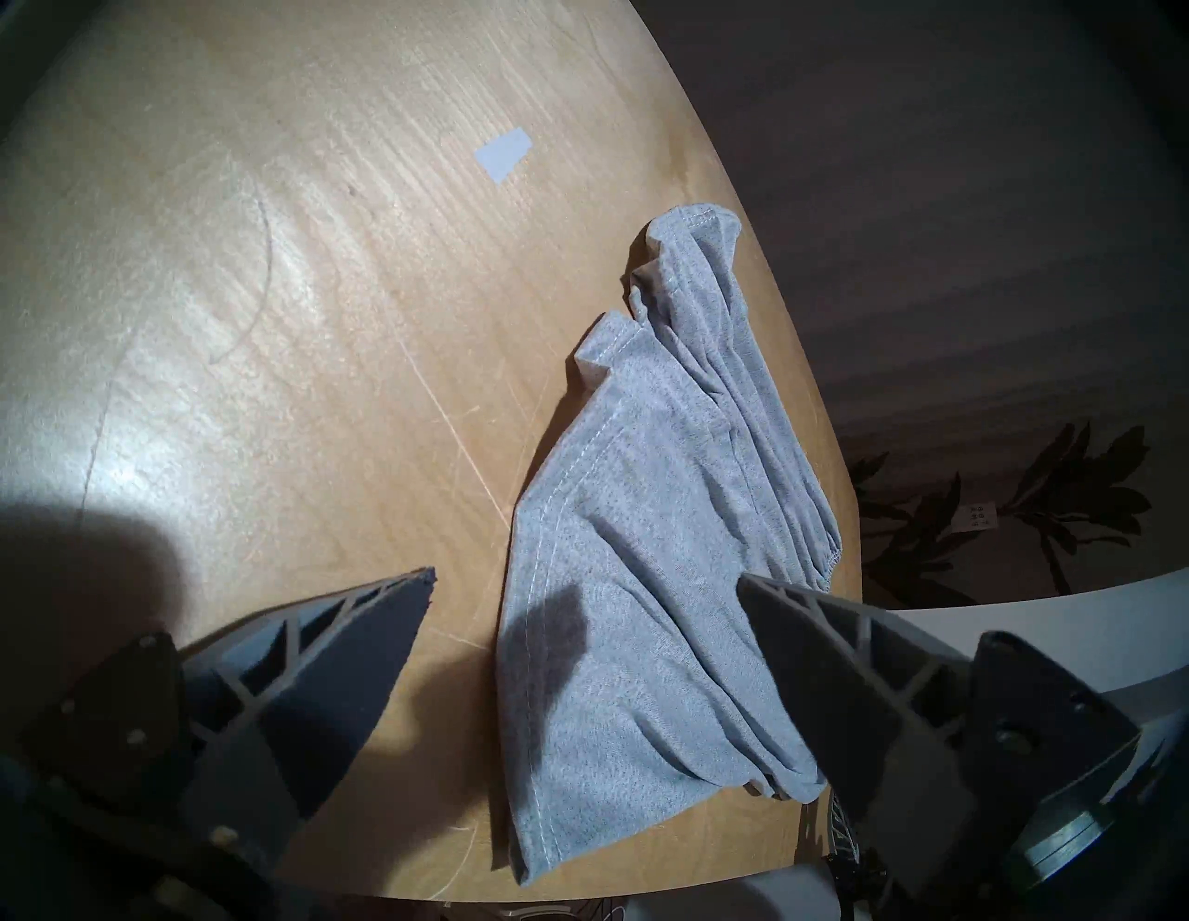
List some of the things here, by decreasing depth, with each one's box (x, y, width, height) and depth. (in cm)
1. dark leafy plant: [849, 453, 131, 155], 121.7 cm
2. white paper piece: [951, 502, 47, 30], 112.6 cm
3. white paper piece: [475, 127, 57, 56], 17.0 cm
4. gray cloth shirt: [497, 205, 344, 678], 16.9 cm

